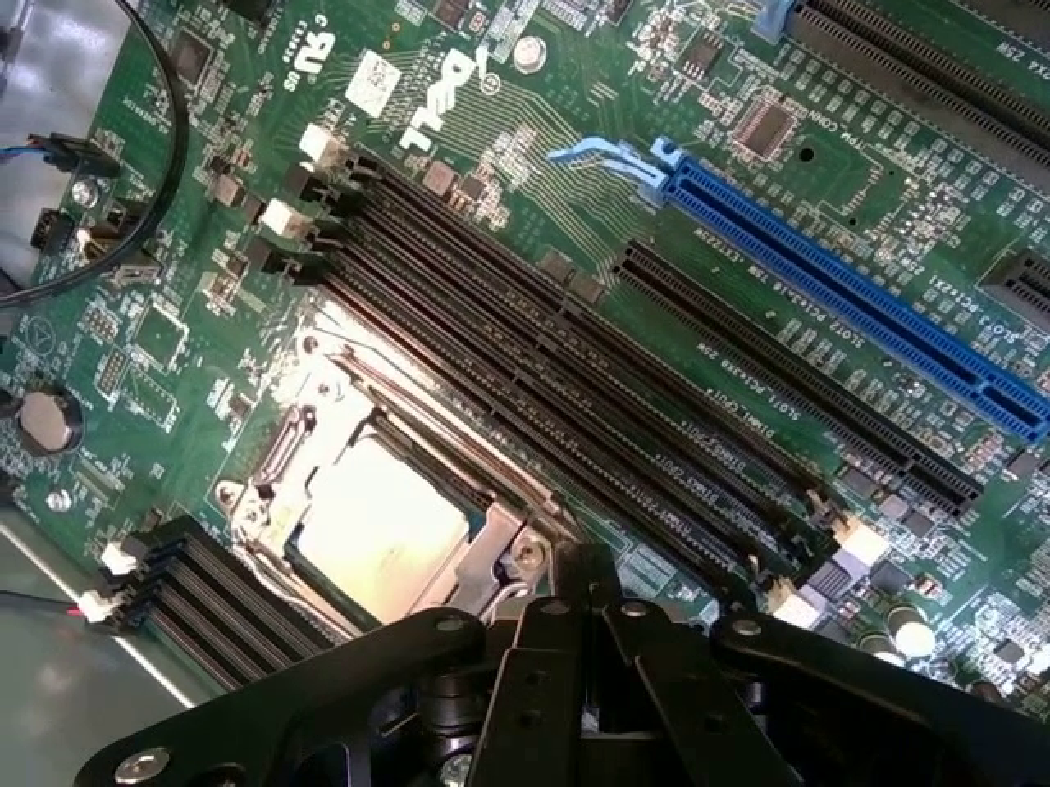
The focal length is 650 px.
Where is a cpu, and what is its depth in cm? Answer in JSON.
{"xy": [376, 528], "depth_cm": 17.2}
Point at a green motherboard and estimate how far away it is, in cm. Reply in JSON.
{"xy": [542, 99], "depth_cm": 15.1}
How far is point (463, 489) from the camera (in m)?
0.166
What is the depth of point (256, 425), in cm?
18.8
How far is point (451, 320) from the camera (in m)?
0.161
